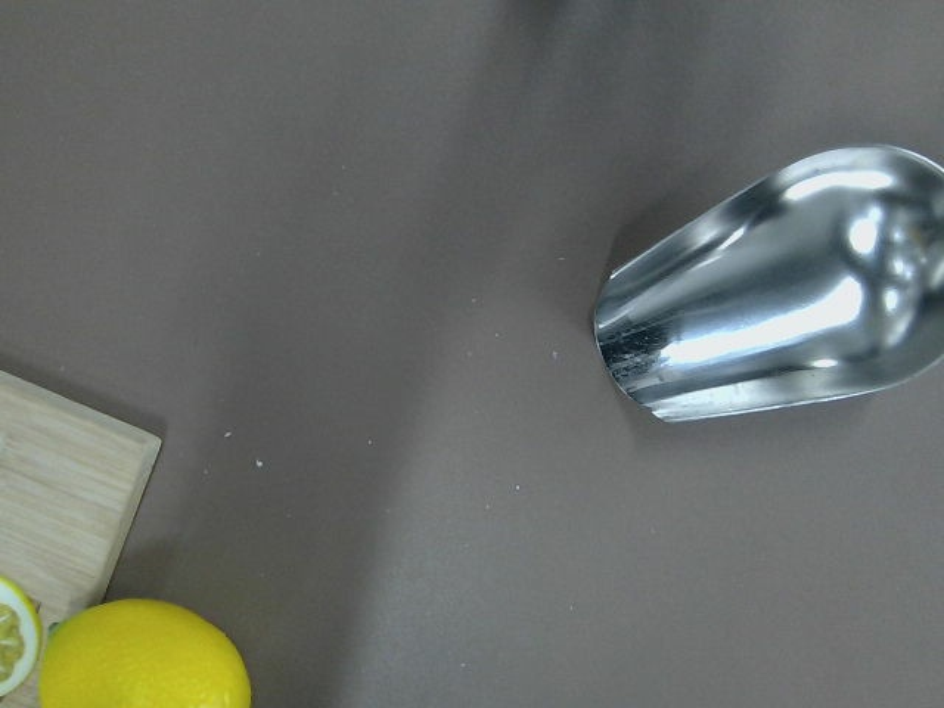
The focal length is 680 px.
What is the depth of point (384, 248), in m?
0.308
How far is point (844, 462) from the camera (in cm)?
30.9
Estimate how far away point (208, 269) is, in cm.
30.9
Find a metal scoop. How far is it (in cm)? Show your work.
Location: (798, 294)
Edge pixels: (759, 182), (792, 405)
Size in the image = √((792 - 759)² + (405 - 182)²) = 225 px
Physical size ≈ 9.6 cm
Distance = focal length × physical size / size in the image = 680 × 9.6 / 225 = 29.0 cm
